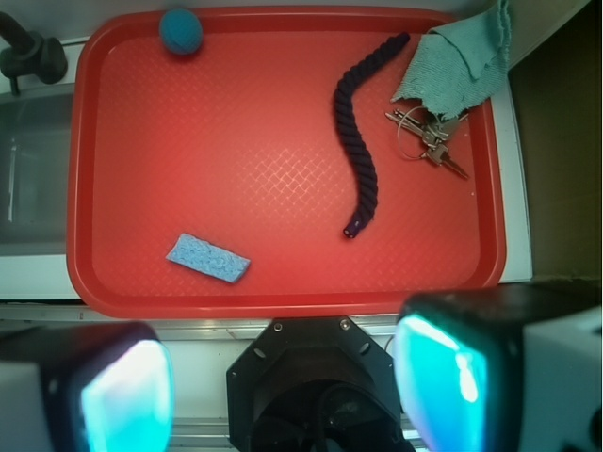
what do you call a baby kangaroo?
a joey
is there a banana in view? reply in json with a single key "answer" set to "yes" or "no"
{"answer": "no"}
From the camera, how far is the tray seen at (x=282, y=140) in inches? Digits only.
12.1
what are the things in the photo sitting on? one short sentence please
they're on a red plastic tray with a textured surface.
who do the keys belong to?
can't tell from the photo
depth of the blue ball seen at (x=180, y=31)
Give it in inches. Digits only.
11.1
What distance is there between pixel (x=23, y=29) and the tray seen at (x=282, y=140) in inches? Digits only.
10.9
